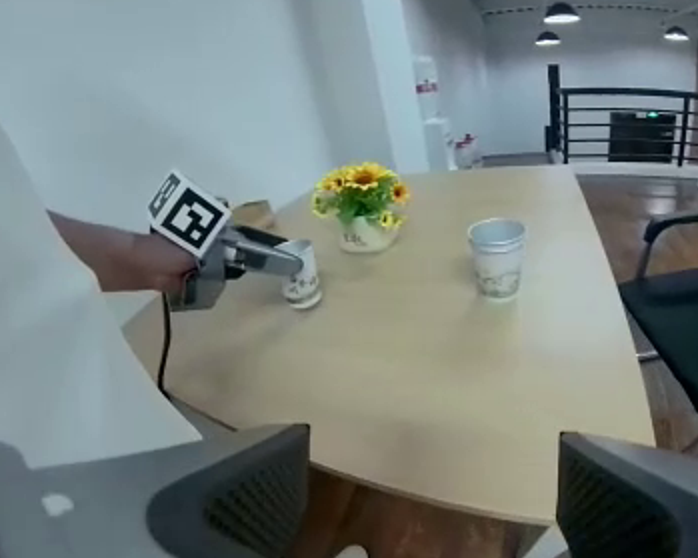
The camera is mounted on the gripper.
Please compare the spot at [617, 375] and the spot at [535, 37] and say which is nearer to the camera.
spot at [617, 375]
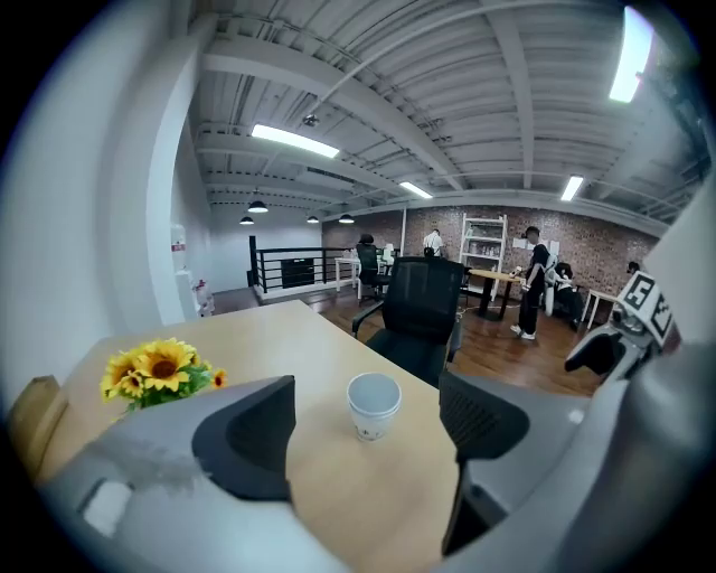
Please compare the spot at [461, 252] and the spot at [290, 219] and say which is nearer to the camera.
spot at [461, 252]
